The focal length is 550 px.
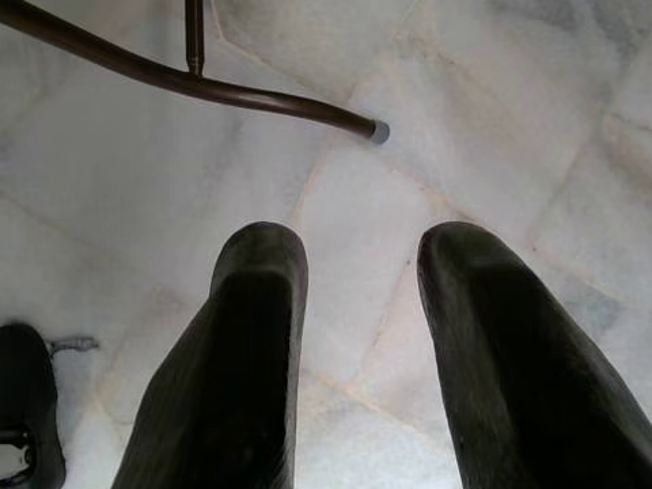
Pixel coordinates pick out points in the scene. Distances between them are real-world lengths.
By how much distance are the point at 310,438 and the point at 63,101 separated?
1.617 ft

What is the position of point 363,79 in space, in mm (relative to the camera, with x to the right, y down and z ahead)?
(45, -201, 659)

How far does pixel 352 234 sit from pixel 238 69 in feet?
0.795

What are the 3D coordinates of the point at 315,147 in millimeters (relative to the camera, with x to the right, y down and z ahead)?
(-12, -117, 657)

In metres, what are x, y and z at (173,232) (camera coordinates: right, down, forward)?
(-0.179, -0.014, 0.648)

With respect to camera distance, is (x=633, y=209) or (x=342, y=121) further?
(x=633, y=209)

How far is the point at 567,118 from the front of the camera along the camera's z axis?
0.668 m

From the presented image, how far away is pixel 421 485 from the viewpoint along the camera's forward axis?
2.169ft

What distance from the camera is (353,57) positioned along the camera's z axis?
65.9 centimetres

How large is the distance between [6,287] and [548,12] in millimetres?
731

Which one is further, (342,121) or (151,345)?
(151,345)

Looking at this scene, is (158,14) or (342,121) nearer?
(342,121)

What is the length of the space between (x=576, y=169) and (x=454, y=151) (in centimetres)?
15.3

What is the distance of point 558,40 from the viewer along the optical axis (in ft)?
2.192

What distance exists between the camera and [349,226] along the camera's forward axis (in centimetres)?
65.7

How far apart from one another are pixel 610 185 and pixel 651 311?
16.1 centimetres

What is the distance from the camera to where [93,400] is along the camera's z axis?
0.645 meters

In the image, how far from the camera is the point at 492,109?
66.4 centimetres

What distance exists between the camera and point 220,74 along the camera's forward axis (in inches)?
25.76

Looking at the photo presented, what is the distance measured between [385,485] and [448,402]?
0.627 metres

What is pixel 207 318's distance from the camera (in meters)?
0.073
